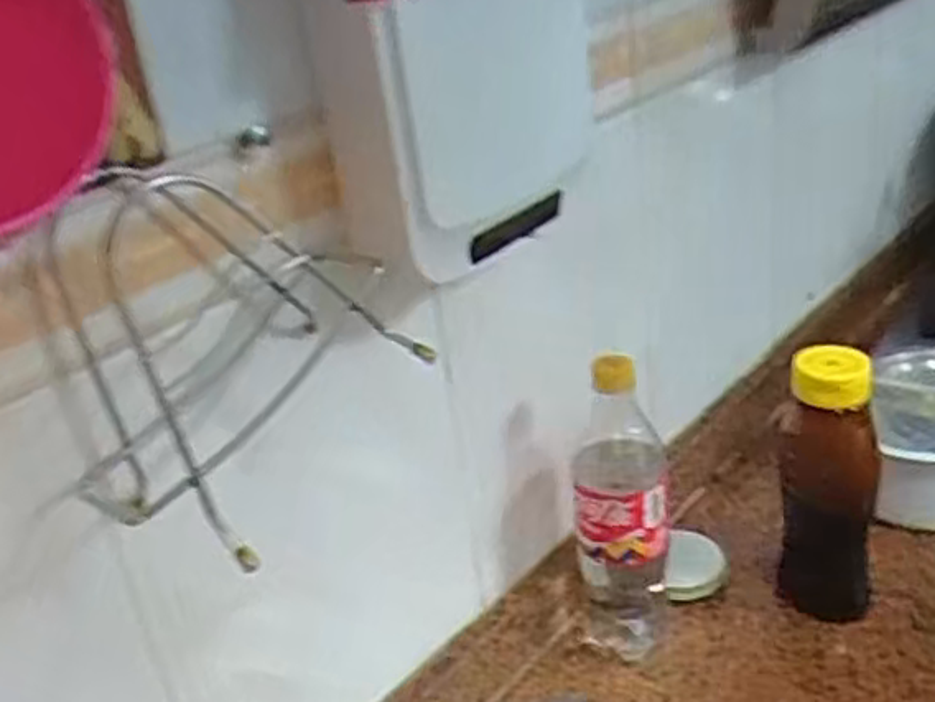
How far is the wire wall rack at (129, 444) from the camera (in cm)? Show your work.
Opposite edges: (86, 173), (430, 363)
Physical size: about 18.9 cm
Apparent size = sqrt((430 - 86)^2 + (363 - 173)^2) = 393 px
Focal length: about 1000 px
Distance from the camera = focal length * physical size / apparent size = 1000 * 18.9 / 393 = 48.1 cm
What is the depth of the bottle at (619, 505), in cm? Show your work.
Opposite edges: (615, 352), (625, 660)
Physical size: about 23.1 cm
Apparent size = sqrt((625 - 615)^2 + (660 - 352)^2) = 308 px
Distance from the camera = focal length * physical size / apparent size = 1000 * 23.1 / 308 = 75.0 cm
